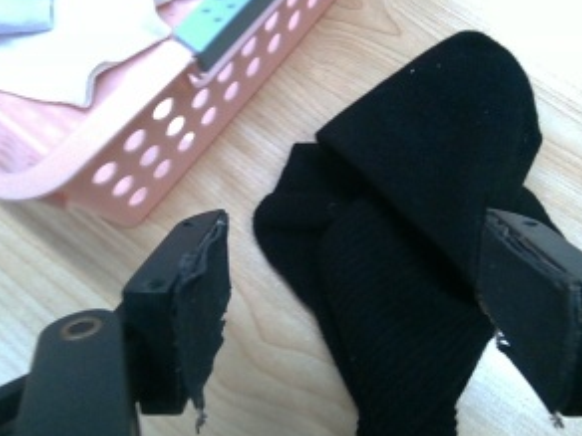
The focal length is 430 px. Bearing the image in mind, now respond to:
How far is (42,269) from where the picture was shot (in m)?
0.20

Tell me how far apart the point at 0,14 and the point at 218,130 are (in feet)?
0.40

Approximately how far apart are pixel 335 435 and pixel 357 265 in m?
0.07

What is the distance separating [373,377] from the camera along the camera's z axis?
0.545ft

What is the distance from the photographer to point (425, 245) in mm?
172

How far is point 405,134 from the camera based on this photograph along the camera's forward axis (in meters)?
0.18

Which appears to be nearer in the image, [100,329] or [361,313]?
[100,329]

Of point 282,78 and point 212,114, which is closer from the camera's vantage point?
point 212,114

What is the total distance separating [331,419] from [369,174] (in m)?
0.10

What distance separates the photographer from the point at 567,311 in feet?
0.22

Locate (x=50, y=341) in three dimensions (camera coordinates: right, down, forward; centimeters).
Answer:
(-3.5, 1.8, 6.6)

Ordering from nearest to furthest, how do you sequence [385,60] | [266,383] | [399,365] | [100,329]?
1. [100,329]
2. [399,365]
3. [266,383]
4. [385,60]

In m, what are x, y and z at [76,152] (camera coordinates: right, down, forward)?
(-0.059, -0.018, 0.123)

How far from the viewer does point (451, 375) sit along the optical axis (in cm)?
16.3

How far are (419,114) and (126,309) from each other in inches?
5.75

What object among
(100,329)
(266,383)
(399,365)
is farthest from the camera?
(266,383)

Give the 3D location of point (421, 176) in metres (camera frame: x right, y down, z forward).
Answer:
(0.053, -0.017, 0.172)

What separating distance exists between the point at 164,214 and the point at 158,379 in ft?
0.46

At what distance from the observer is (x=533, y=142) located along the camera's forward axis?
0.19 metres

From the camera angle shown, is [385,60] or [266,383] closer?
[266,383]

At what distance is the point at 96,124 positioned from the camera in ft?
0.41

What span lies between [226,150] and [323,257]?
72 millimetres

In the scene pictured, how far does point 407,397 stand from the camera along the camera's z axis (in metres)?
0.16
